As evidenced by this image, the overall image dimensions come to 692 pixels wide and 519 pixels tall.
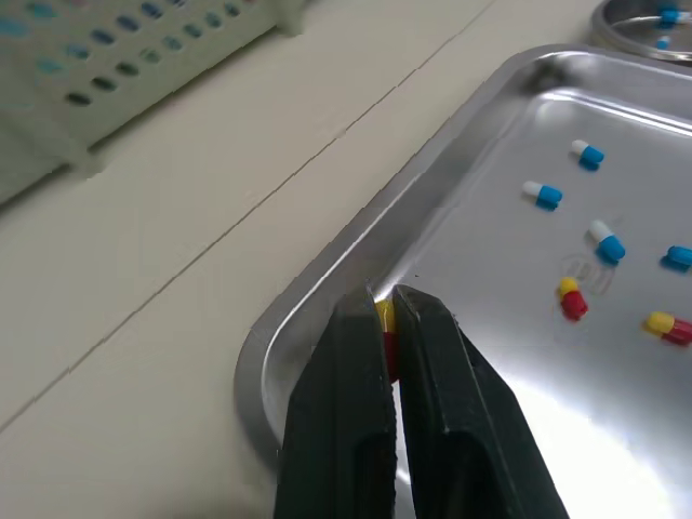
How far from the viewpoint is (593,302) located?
0.190 m

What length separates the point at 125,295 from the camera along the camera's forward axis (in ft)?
0.697

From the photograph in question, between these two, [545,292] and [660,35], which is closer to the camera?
[545,292]

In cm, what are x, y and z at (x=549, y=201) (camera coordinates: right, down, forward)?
(10.5, -3.0, 22.3)

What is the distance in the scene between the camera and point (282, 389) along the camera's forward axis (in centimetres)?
15.4

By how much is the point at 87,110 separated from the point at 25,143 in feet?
0.126

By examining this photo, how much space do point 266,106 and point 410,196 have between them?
15.1cm

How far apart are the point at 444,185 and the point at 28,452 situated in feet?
0.722

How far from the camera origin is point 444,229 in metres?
0.219

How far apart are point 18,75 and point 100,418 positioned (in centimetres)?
17.8

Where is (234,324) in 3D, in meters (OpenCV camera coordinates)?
(-0.053, 0.030, 0.195)

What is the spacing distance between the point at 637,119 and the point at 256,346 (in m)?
0.262

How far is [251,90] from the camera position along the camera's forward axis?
0.314 m

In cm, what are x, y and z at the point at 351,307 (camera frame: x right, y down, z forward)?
(0.1, 1.0, 8.6)

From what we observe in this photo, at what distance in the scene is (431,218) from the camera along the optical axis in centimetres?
21.6

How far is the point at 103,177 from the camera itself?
269 millimetres

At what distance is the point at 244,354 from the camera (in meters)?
0.162

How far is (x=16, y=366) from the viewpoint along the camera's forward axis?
0.639 feet

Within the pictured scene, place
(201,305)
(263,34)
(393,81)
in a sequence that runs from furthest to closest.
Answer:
(263,34)
(393,81)
(201,305)

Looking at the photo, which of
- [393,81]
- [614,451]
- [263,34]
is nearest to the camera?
[614,451]

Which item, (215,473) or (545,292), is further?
(545,292)

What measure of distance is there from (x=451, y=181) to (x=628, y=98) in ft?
0.452

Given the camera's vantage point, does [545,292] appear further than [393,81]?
No
